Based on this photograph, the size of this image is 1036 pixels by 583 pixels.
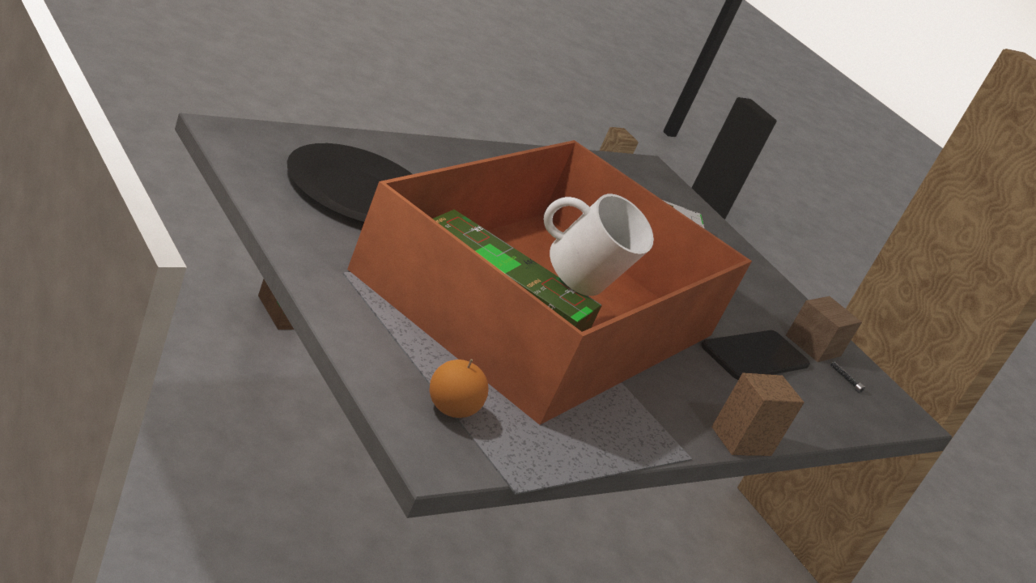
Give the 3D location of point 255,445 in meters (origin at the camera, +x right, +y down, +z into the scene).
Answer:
(-0.519, 0.305, 2.488)

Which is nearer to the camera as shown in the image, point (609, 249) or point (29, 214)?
point (29, 214)

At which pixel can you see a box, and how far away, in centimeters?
(757, 414), 140.5 centimeters

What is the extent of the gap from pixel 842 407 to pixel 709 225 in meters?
0.44

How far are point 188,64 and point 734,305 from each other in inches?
99.15

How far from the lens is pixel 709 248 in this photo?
1622 mm

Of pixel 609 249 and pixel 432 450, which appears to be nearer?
pixel 432 450

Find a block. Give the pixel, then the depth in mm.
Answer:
(823, 329), 1697 mm

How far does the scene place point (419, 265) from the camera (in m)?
1.39

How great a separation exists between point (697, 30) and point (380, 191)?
5.11 metres

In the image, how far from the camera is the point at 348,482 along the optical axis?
250.1 cm

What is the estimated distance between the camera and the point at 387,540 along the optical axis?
2.40 m

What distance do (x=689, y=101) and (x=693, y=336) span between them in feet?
10.82

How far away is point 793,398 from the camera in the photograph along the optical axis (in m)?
1.42

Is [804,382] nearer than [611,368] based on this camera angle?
No

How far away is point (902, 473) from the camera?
8.603 feet

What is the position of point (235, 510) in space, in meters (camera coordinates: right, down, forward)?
(-0.520, 0.404, 2.321)

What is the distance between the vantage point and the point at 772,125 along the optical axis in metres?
4.16

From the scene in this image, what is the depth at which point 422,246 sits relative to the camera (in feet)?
4.53
